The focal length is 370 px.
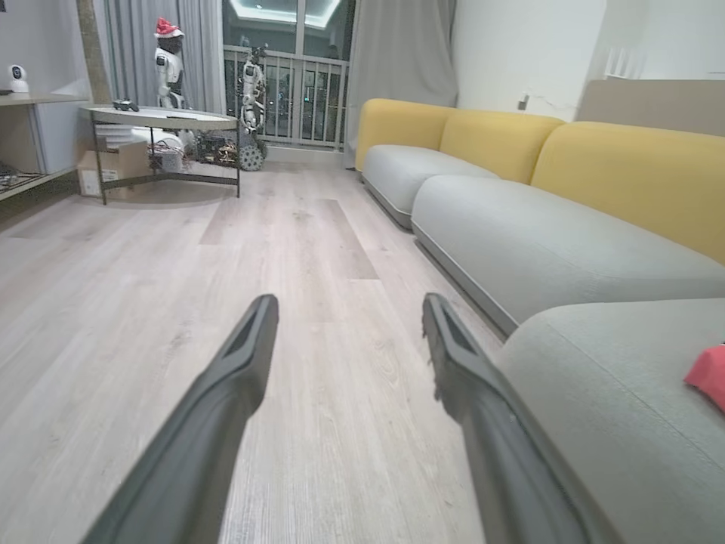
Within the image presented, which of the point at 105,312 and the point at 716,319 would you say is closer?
the point at 716,319

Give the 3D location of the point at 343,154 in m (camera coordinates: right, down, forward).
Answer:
(-0.195, -1.161, 3.598)

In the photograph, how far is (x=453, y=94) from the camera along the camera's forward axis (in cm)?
326.5

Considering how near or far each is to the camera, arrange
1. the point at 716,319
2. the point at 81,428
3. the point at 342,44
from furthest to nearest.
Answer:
1. the point at 342,44
2. the point at 81,428
3. the point at 716,319

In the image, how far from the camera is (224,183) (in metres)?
2.20

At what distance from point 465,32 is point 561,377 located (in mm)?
3436

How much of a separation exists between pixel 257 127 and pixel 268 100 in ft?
2.41

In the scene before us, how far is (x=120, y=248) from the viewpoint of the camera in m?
1.41

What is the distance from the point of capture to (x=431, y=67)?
3214 millimetres

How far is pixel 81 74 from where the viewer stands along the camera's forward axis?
2.23 m

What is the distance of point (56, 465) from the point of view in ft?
2.04

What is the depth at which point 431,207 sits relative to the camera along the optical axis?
1609 millimetres

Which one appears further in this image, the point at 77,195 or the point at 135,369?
the point at 77,195

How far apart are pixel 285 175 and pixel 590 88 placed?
82.06 inches

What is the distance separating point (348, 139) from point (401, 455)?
3131 mm

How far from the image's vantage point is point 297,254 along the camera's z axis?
155.2cm

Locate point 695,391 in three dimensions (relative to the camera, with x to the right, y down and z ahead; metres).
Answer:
(0.401, 0.145, 0.435)

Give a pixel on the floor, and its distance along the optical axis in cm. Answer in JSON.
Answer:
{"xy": [348, 303], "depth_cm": 123.9}
